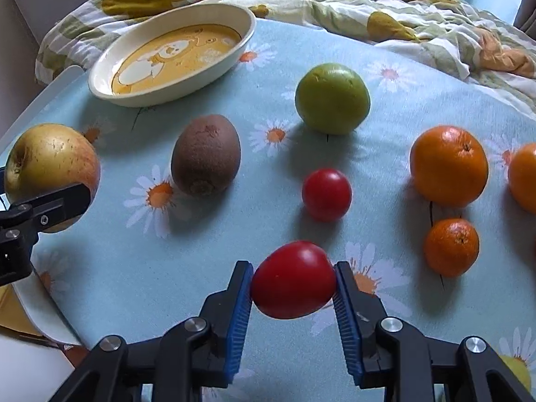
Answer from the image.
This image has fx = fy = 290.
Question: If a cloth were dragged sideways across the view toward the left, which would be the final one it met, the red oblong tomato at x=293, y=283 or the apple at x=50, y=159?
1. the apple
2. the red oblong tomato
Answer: 1

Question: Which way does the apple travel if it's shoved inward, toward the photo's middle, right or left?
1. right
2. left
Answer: 1

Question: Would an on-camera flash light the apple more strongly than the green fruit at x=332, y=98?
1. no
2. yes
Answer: 2

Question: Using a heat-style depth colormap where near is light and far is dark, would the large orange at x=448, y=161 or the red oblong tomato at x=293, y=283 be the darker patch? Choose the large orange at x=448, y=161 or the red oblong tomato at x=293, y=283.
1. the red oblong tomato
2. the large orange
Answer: 2

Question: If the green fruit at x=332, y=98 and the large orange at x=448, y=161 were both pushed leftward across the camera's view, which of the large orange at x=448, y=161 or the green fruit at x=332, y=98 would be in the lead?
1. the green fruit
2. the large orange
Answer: 1

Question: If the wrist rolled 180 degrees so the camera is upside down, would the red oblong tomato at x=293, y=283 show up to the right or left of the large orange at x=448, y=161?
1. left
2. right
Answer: 2

